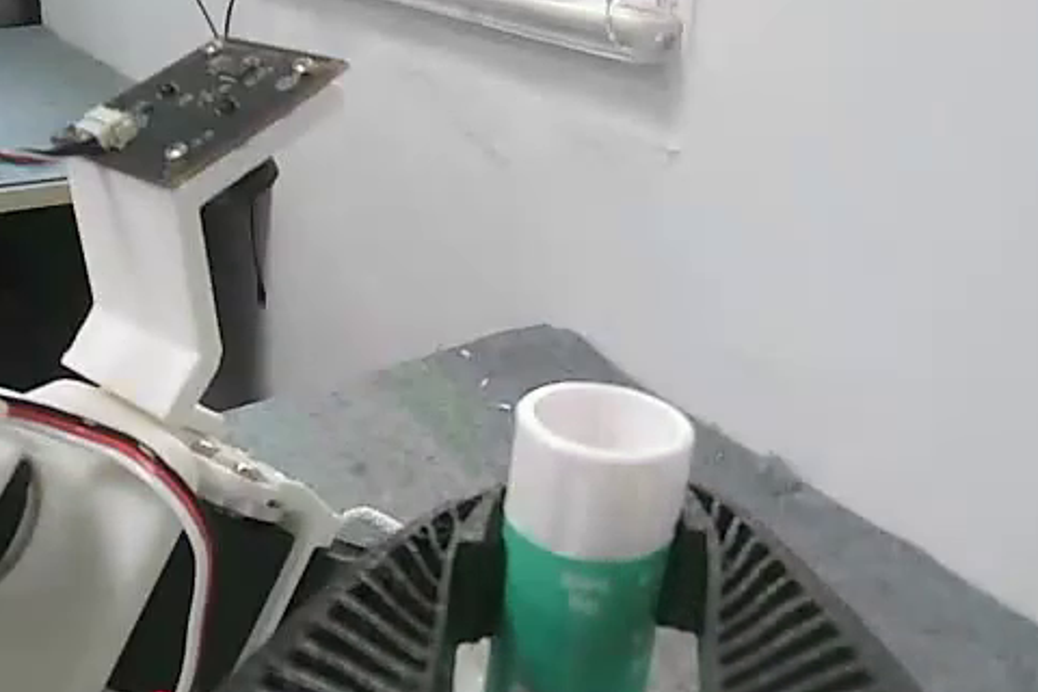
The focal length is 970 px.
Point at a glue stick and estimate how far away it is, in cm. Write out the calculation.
Pixel: (580, 613)
Edges: (503, 601), (657, 618)
Size in pixels = √((657 - 503)² + (618 - 601)²) = 155 px
Physical size ≈ 1.8 cm
Depth = focal length · physical size / size in pixels = 970 · 1.8 / 155 = 11.3 cm
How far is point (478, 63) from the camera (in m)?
0.77
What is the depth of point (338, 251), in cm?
104.1
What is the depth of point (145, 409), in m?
0.16
